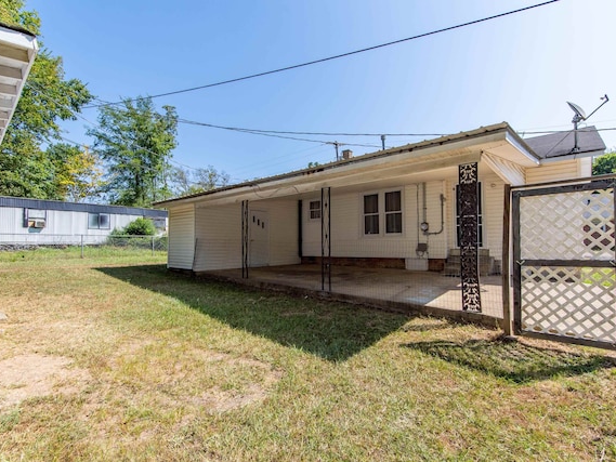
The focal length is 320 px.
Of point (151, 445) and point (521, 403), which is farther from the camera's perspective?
point (521, 403)

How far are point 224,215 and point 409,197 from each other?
18.9 ft

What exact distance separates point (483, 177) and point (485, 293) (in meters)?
3.51

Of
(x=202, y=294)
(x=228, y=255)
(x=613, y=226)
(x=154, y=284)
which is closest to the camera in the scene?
(x=613, y=226)

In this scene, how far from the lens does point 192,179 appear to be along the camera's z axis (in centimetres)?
3373

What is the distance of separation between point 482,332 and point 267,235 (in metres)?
8.24

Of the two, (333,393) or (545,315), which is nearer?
(333,393)

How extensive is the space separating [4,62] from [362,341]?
4058 millimetres

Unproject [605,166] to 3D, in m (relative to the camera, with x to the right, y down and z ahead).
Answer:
(32.96, -7.19, 34.48)

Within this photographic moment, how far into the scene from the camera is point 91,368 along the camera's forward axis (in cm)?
293

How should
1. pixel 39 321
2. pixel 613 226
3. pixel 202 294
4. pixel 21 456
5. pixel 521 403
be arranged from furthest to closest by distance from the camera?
pixel 202 294 → pixel 39 321 → pixel 613 226 → pixel 521 403 → pixel 21 456

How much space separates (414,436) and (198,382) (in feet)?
5.65

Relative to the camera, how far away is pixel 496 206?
300 inches

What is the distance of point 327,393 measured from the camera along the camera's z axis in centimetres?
241

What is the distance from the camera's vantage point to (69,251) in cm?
1588

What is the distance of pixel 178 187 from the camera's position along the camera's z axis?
32.2 m

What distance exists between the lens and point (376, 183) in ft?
28.0

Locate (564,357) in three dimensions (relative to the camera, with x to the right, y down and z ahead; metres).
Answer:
(2.48, 1.22, 3.01)

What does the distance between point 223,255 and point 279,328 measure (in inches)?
256

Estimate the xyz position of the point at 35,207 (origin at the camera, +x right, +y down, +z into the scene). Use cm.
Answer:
(-1499, -131, 1763)

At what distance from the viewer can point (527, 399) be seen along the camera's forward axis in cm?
229

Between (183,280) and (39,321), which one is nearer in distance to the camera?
(39,321)

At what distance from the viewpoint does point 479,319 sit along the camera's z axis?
13.2 feet
